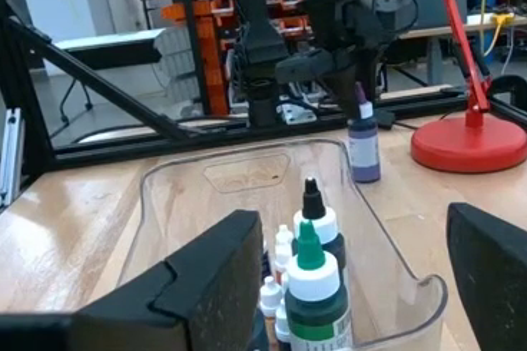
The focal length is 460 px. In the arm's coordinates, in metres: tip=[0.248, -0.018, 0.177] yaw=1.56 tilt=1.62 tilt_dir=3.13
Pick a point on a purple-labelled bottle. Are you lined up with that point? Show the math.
Purple-labelled bottle: pixel (361, 126)
Going straight down, the gripper lands: below the picture
Gap right in the picture ≈ 0.031 m
Gap up in the picture ≈ 0.420 m
Picture right, in the arm's axes = (cos(yaw), sin(yaw)) = (cos(1.56), sin(1.56)) = (0.011, 1.000)
Picture up, in the arm's axes = (-sin(yaw), cos(yaw)) = (-1.000, 0.011)
Move = gap right × picture right + gap up × picture up = 0.031 × (0.011, 1.000) + 0.420 × (-1.000, 0.011) = (-0.420, 0.036) m
New position = tip + move = (0.248, -0.018) + (-0.420, 0.036) = (-0.172, 0.018) m
Length of the move = √((-0.420)² + 0.036²) = 0.422 m
Lined up (within 0.02 m)? 0.422 ≥ 0.02, so no
